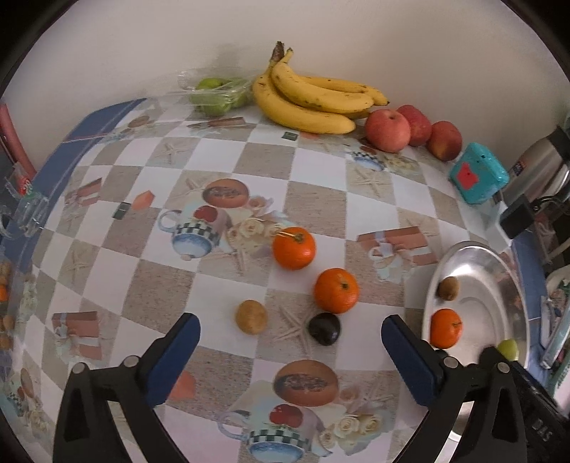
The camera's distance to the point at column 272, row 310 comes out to 17.6cm.
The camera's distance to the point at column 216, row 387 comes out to 14.1cm.
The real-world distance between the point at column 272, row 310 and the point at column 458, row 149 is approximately 41.6cm.
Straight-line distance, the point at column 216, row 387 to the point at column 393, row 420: 15.7cm.
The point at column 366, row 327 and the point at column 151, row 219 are 24.1cm apart.
